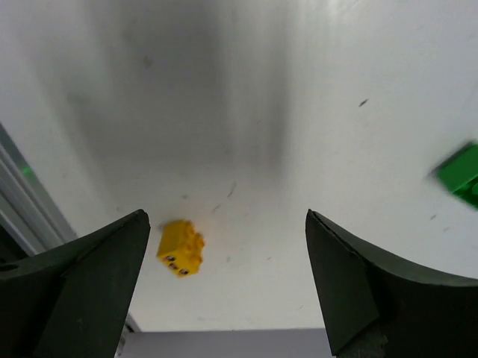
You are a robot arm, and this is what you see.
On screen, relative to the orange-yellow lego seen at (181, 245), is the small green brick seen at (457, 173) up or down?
up

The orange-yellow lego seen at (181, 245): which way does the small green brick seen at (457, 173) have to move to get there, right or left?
left

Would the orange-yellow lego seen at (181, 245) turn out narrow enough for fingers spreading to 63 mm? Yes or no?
yes

